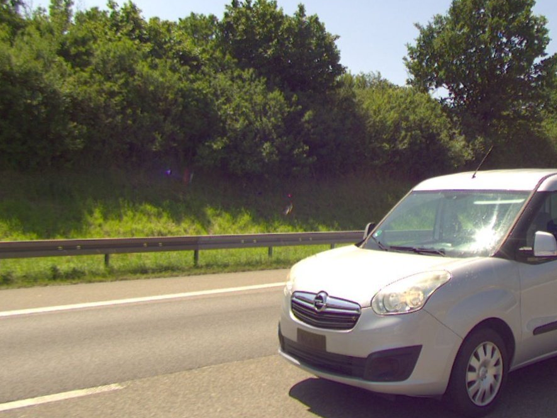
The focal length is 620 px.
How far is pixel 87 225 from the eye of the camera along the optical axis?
16503 mm

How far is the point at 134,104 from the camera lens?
20502 millimetres

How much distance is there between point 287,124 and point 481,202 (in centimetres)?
1685

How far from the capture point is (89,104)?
18498mm

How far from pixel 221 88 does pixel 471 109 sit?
14.8 m

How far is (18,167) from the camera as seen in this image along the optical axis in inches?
700

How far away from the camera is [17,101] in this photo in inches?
671

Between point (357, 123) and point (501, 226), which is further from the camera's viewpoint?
point (357, 123)

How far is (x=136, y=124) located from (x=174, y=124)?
1.29 meters

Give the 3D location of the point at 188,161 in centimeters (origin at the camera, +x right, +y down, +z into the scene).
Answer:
(-297, -153, 2129)

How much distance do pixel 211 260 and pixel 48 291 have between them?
404 cm

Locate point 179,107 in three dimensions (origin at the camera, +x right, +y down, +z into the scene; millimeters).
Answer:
(-3137, -3141, 20315)

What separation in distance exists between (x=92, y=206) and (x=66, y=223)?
119 cm

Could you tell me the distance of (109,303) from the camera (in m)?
9.20

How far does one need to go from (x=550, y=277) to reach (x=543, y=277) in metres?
0.11

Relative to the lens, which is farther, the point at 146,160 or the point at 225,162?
the point at 225,162

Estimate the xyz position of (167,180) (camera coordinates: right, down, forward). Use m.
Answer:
(-3.45, -0.86, 20.05)

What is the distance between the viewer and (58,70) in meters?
18.6

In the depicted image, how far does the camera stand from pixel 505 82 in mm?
31907

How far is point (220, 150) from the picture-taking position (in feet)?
67.6

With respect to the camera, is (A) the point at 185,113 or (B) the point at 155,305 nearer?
(B) the point at 155,305

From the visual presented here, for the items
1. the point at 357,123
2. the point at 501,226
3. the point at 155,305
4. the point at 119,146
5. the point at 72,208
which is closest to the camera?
the point at 501,226

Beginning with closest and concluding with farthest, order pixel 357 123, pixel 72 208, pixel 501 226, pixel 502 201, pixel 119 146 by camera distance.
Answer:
pixel 502 201 → pixel 501 226 → pixel 72 208 → pixel 119 146 → pixel 357 123
